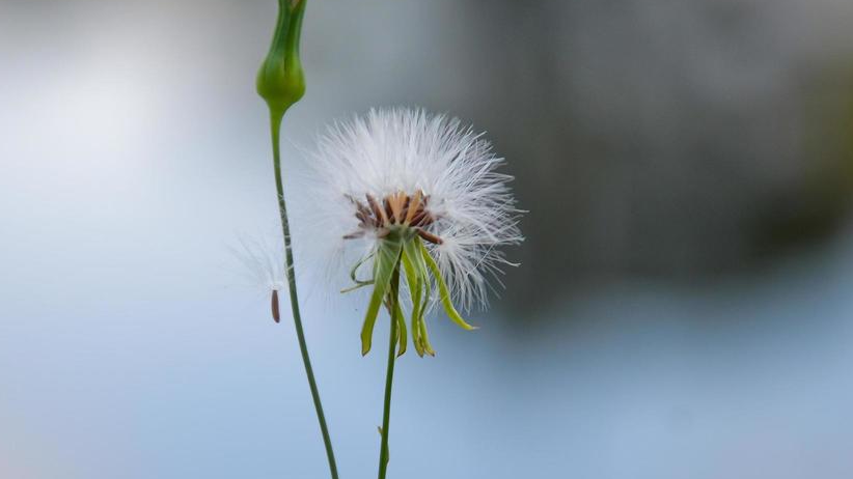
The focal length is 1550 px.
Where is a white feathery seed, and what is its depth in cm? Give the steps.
Position in the image: (410, 173)
Opposite edges: (319, 139), (516, 244)
Size in pixels = √((516 − 319)² + (244 − 139)²) = 223 px
Physical size ≈ 1.8 cm
Depth = focal length × physical size / size in pixels = 1550 × 1.8 / 223 = 12.5 cm
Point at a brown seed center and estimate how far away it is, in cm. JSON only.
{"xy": [394, 215], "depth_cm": 11.9}
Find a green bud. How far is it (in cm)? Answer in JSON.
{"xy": [285, 41], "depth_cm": 11.3}
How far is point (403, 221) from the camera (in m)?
0.119
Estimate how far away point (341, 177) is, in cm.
12.4
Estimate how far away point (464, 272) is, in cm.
13.1
